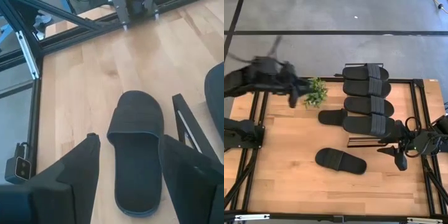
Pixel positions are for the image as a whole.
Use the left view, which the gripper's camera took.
<question>What translation, sideways and vertical only, points the jaws at the loose slide located at (134, 149)? Use cm.</question>
<answer>Adjust 3.0 cm to the right and 14.8 cm down.</answer>
<question>Teleop check — nudging the hand 40 cm forward, would it still be short of the loose slide located at (134, 149)? (yes/no)</question>
<answer>no</answer>
